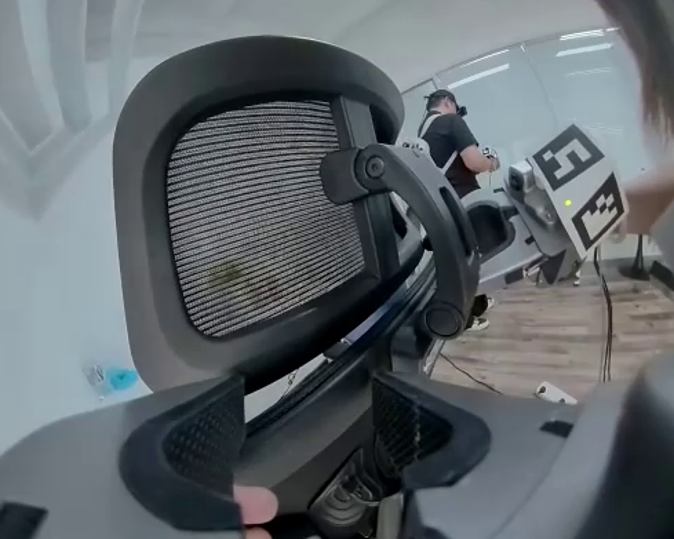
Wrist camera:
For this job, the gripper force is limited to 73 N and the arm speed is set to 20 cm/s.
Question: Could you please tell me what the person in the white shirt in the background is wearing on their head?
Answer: A dark cap, but their shirt is black.

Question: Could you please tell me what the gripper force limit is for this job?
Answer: 73 N.

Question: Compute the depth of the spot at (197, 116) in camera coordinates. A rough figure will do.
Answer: I'd estimate 7 centimetres.

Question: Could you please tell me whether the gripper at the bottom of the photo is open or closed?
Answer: It is open.

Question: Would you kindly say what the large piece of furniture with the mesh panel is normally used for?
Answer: Sitting on.

